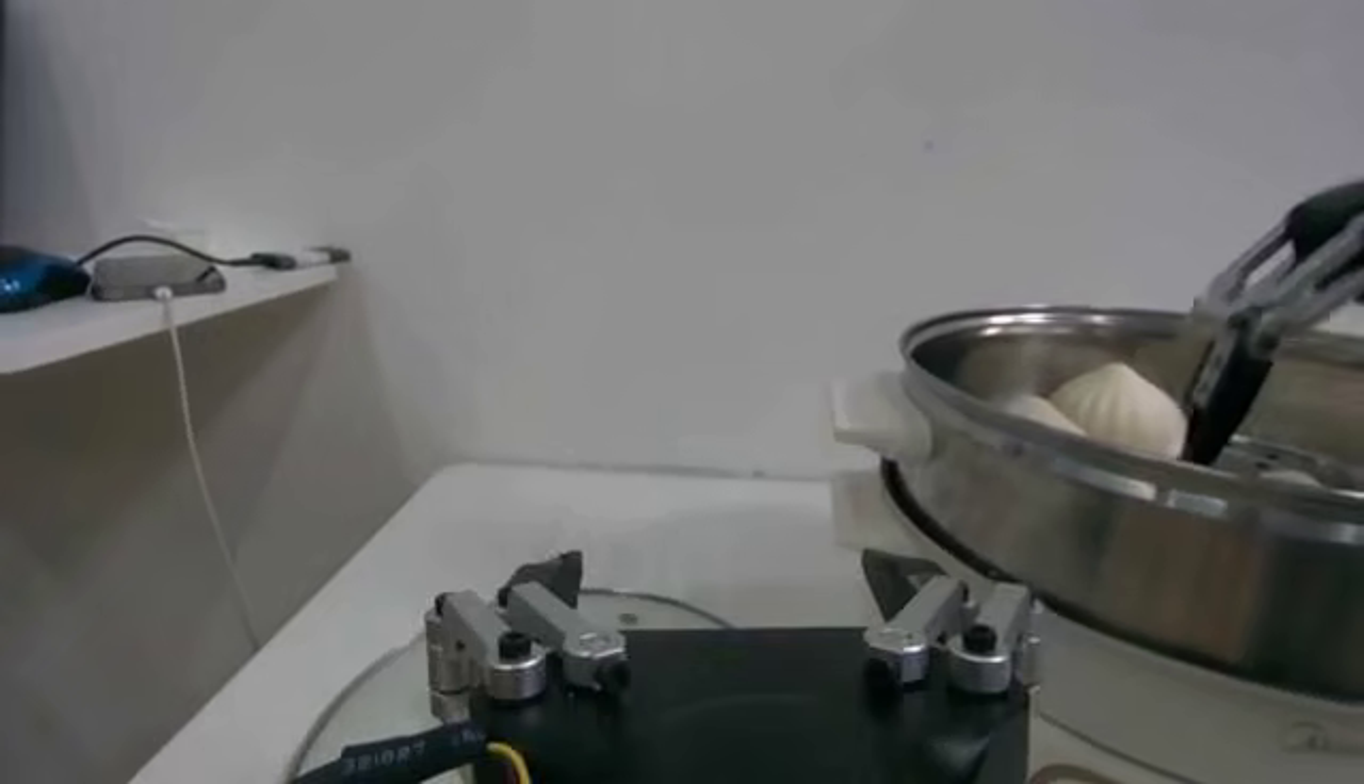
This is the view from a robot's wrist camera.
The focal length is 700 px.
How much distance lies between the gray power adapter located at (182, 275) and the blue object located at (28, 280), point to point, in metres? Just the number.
0.087

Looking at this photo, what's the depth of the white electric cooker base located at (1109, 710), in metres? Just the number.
0.273

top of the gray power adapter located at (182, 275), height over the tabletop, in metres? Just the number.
0.234

